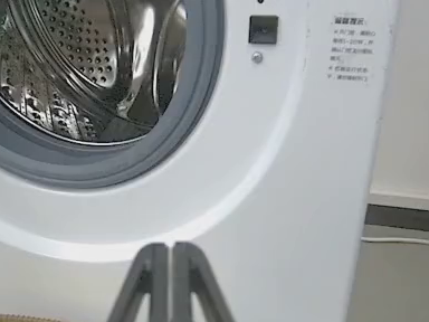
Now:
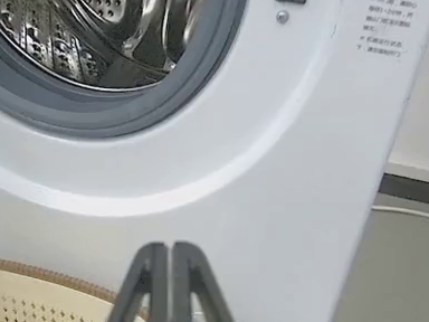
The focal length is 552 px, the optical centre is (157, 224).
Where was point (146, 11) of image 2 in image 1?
[137, 75]
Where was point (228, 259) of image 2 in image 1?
[233, 292]
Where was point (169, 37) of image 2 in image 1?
[160, 96]
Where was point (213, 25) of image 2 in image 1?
[196, 70]
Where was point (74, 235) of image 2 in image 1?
[83, 284]
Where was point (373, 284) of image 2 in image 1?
[383, 313]
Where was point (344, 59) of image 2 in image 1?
[317, 89]
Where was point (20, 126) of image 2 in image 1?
[26, 184]
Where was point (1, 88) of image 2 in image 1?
[6, 151]
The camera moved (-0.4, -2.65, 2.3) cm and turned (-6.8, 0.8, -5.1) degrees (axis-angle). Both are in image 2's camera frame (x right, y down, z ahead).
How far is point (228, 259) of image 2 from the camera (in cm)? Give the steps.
Match in image 1: (233, 292)
Lens distortion: small
Without the rotation = (233, 292) rotated by (6.8, -0.8, 5.1) degrees = (221, 232)
Shift in y = 232 − 259 = -27 px
Pixels from centre = 232 − 224 = 8 px
Depth = (focal length × move down − pixels from centre × move ahead) ÷ shift = (552 × (-2.65) − 8 × 2.3) ÷ (-27) = (-1462.8 − 18.4) ÷ (-27) = -1481.2 ÷ (-27) = 54.9 cm
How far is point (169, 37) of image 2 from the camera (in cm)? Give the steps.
Match in image 1: (160, 96)
Lens distortion: small
Without the rotation = (160, 96) rotated by (6.8, -0.8, 5.1) degrees = (167, 25)
Shift in y = 25 − 37 = -12 px
Pixels from centre = 25 − 224 = -199 px
Depth = (focal length × move down − pixels from centre × move ahead) ÷ shift = (552 × (-2.65) − (-199) × 2.3) ÷ (-12) = (-1462.8 − (-457.7)) ÷ (-12) = -1005.1 ÷ (-12) = 83.8 cm
